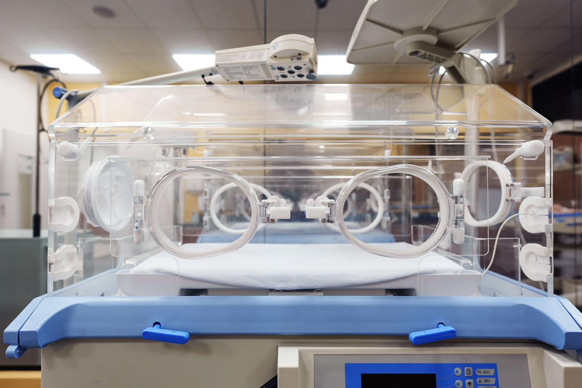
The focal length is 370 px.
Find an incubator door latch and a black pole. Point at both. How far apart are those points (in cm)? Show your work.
Incubator door latch: pixel (458, 211), depth ≈ 64.3 cm
Black pole: pixel (40, 128), depth ≈ 146.5 cm
Difference across the image ≈ 132.4 cm
Depth difference = 146.5 - 64.3 = 82.2 cm
Total distance = sqrt(difference across the image^2 + depth difference^2) = sqrt(132.4^2 + 82.2^2) = 155.8 cm
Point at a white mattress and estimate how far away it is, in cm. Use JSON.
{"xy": [296, 265], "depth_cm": 71.1}
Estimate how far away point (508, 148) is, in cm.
72.4
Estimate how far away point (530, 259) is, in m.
0.68
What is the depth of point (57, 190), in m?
0.69
